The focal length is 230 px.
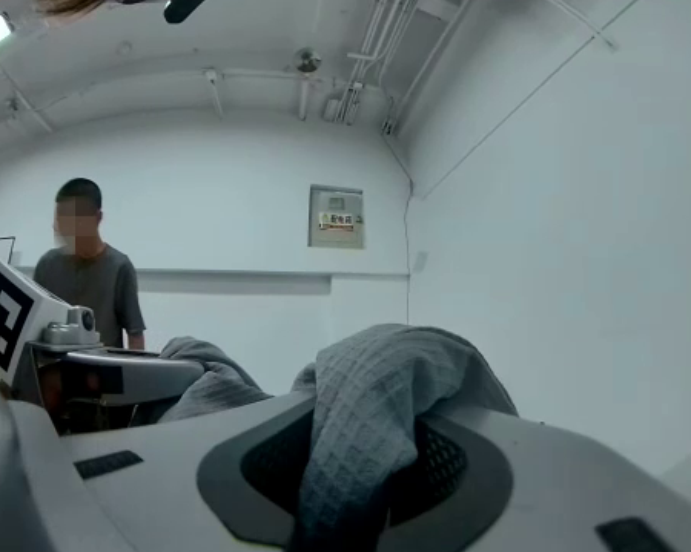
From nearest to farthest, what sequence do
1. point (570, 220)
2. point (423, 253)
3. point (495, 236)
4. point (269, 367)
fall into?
point (570, 220)
point (495, 236)
point (269, 367)
point (423, 253)

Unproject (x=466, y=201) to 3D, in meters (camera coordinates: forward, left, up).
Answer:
(1.338, -0.782, 0.487)

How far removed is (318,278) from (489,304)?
1.23 m

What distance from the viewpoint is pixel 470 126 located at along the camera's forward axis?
48.23 inches

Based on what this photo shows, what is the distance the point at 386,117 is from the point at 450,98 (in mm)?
739

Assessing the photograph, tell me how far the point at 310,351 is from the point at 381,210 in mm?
1281

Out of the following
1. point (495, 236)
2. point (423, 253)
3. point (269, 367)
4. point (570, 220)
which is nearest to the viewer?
point (570, 220)

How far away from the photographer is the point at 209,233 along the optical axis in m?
1.58

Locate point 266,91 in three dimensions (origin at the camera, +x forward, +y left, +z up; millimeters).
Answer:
(1627, 715, 1586)

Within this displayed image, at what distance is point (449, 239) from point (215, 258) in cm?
167.2

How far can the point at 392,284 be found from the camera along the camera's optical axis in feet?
6.06

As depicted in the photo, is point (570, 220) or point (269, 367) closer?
point (570, 220)

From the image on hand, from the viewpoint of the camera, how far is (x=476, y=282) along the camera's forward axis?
1259mm

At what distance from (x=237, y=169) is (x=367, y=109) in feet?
4.30

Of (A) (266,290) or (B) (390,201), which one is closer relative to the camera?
(A) (266,290)

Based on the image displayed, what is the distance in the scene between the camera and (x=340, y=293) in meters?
1.74

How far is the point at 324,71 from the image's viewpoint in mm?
1516

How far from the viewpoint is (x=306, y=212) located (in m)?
1.76

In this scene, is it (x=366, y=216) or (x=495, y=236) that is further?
(x=366, y=216)

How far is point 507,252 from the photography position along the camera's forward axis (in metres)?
1.04

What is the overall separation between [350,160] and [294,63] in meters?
0.95

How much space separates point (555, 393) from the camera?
0.71 m

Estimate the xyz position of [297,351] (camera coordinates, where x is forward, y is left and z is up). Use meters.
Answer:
(1.677, 0.364, -0.567)
